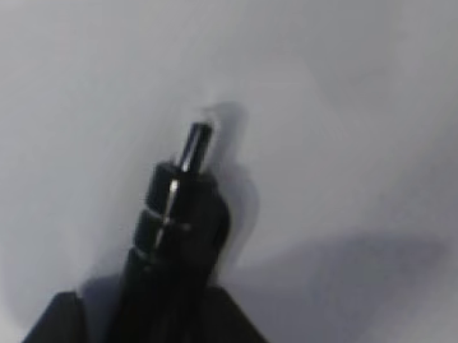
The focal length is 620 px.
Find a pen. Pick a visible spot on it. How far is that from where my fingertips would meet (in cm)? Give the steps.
Where the fingertips would meet: pixel (135, 309), depth ≈ 12.1 cm
Pen: pixel (183, 227), depth ≈ 10.7 cm
Ahead = object depth - fingertip depth = 10.7 - 12.1 = -1.4 cm
Right of the fingertips ≈ 0.8 cm
Down from the fingertips ≈ -1.7 cm
Distance = √(ahead² + right² + down²) = √((-1.4)² + 0.8² + (-1.7)²) = 2.3 cm
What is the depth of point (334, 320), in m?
0.12
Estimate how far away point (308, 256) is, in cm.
11.6
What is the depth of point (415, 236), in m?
0.11
